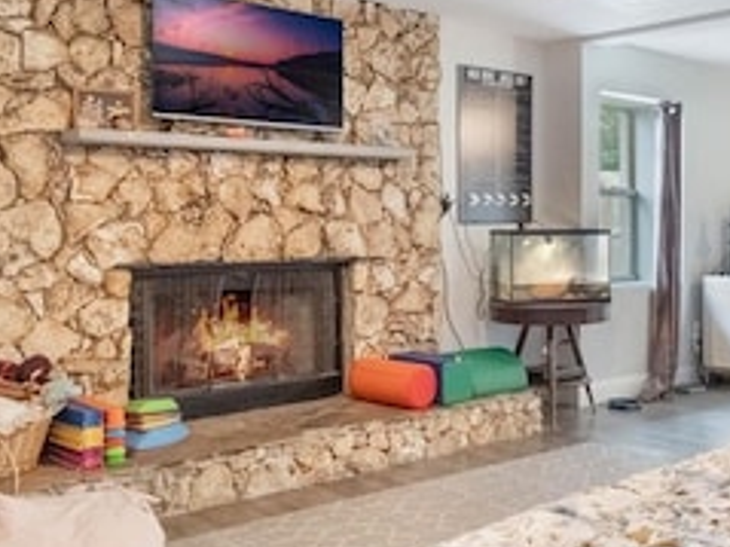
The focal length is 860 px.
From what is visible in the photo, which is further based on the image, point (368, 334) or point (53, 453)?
point (368, 334)

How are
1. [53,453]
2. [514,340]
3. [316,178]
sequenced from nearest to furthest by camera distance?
[53,453] < [316,178] < [514,340]

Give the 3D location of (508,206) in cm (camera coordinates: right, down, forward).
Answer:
(95, -44, 544)

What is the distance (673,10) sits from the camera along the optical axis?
4558 mm

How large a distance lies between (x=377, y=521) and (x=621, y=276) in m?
3.18

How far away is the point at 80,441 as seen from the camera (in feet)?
11.8

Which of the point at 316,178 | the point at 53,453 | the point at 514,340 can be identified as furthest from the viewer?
the point at 514,340

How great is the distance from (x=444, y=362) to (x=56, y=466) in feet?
6.07

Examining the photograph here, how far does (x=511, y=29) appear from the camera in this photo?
17.2 feet

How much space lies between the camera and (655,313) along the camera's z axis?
5.75m

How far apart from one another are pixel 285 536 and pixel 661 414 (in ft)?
9.18

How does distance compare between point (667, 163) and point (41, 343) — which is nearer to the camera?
point (41, 343)

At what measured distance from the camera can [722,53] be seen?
563 centimetres

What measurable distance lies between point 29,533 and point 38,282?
1.42 metres

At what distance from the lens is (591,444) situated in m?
4.53

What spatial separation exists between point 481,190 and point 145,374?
2.23 m

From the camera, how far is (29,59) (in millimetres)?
3807

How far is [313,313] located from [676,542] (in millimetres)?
3392

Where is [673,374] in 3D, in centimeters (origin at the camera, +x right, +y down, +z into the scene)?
(217, 70, 579)

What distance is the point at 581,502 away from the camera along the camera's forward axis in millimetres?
1726

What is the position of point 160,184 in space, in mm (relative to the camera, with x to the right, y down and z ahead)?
(-894, -421, 4171)

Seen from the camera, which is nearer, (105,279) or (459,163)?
(105,279)

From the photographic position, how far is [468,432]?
4.53 metres
